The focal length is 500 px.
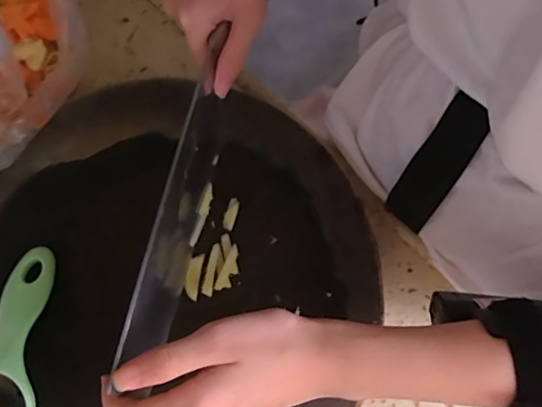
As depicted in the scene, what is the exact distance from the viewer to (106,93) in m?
0.417

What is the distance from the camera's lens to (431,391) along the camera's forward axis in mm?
259

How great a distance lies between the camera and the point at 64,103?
15.85 inches

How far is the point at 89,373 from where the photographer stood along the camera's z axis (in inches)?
14.42

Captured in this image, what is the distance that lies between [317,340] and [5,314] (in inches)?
8.78

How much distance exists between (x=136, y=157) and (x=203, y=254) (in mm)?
101

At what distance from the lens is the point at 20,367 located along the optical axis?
0.329 m

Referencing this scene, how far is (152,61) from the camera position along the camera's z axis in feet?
1.574

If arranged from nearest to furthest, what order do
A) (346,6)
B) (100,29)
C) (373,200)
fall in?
(373,200), (100,29), (346,6)

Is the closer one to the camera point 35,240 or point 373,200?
point 35,240

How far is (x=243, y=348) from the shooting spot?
0.252 meters

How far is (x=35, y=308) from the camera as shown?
13.56 inches

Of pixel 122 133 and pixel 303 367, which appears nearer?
pixel 303 367

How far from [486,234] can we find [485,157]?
49mm

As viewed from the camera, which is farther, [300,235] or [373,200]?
[373,200]

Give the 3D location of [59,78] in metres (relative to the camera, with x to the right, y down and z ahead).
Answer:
(-0.172, -0.102, 0.399)

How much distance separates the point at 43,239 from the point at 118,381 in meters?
0.176

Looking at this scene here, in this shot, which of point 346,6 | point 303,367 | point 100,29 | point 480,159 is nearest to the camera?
point 303,367

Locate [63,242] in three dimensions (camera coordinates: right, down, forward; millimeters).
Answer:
(-162, 31, 380)

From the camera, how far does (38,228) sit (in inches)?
14.84

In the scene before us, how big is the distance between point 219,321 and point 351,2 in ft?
5.031

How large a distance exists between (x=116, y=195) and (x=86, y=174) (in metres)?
0.031

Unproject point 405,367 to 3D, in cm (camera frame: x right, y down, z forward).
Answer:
(6.8, 8.3, 25.3)
